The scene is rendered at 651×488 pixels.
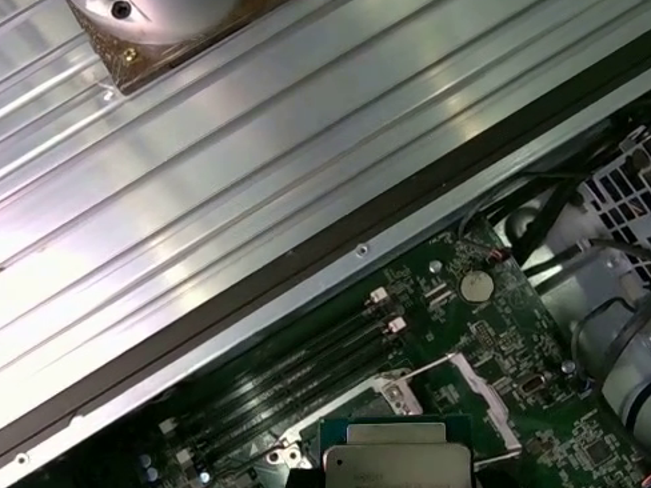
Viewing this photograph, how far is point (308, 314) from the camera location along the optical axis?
329 millimetres

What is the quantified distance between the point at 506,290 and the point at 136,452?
0.818 feet

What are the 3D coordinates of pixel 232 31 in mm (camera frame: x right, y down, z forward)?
(-66, -151, 385)

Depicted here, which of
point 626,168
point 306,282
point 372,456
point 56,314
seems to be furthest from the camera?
point 56,314

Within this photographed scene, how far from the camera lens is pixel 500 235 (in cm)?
34.4

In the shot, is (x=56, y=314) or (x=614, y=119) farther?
(x=56, y=314)

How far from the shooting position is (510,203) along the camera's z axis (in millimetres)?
342

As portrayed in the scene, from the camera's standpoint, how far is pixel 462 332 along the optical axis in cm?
31.9

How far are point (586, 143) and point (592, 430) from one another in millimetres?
176

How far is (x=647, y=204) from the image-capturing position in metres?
0.272

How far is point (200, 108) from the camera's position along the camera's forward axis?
0.384 m

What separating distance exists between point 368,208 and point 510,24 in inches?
10.33

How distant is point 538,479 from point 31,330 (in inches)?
13.72

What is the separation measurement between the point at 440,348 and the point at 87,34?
333 millimetres

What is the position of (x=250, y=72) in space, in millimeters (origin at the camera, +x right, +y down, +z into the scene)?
(-53, -122, 384)

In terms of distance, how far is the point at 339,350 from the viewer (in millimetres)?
323

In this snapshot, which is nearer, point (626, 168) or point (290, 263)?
point (290, 263)

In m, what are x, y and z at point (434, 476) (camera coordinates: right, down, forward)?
(0.029, 0.063, 0.138)

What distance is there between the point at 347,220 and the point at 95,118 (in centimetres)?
28.1

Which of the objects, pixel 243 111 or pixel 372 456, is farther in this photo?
pixel 243 111

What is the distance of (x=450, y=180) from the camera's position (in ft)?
0.603

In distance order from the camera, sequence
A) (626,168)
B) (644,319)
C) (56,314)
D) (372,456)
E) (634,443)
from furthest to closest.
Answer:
(56,314)
(634,443)
(626,168)
(644,319)
(372,456)

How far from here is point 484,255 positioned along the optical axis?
32.5cm
